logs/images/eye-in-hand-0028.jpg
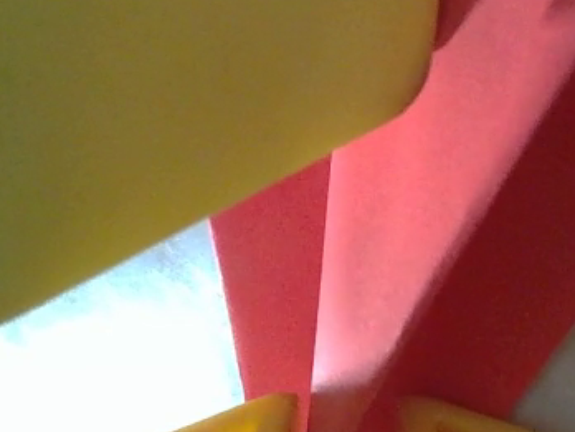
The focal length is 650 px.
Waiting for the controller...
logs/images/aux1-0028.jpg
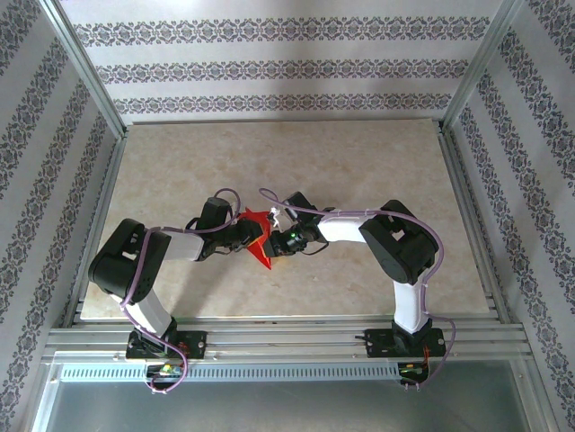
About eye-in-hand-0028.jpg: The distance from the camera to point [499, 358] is 8 centimeters.
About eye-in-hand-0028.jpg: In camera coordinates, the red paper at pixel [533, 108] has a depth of 6 centimeters.
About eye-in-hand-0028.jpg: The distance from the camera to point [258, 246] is 10 centimeters.
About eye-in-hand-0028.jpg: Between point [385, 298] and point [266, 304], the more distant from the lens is point [266, 304].
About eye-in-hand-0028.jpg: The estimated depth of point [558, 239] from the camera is 7 centimeters.
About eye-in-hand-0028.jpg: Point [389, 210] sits 7 centimeters from the camera.
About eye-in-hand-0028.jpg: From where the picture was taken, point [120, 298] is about 16 centimeters away.
